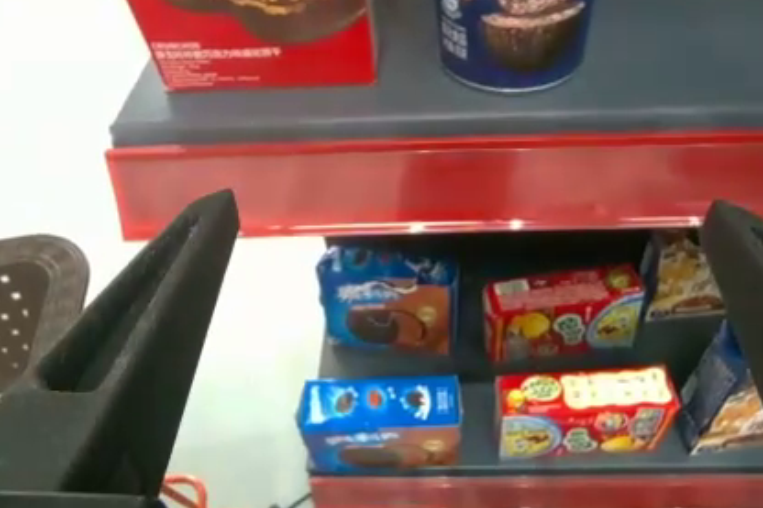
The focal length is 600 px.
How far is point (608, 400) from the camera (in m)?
0.460
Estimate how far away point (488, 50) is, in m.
0.225
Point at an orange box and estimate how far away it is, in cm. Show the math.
Location: (598, 409)
Endpoints: (497, 417), (676, 406)
Span in pixels = sqrt((676 - 497)^2 + (417 - 406)^2) = 179 px
Real span ≈ 13.9 cm
Distance = focal length * real span / span in pixels = 600 * 13.9 / 179 = 46.6 cm
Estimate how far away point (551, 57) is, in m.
0.229
